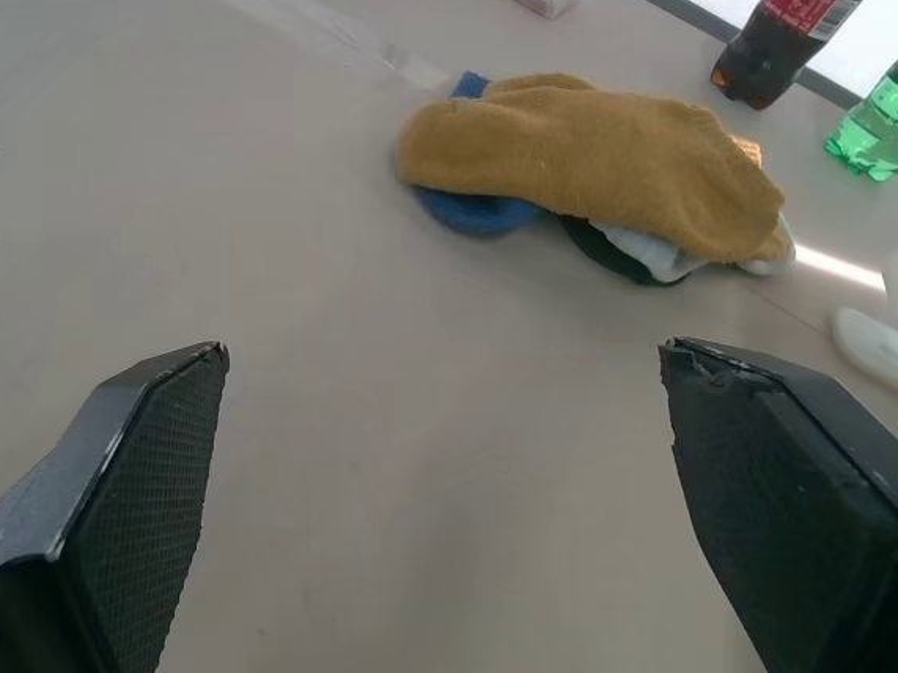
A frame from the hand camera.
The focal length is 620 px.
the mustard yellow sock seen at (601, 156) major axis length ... 0.174 m
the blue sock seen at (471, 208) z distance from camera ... 0.285 m
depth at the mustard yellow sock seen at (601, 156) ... 0.279 m
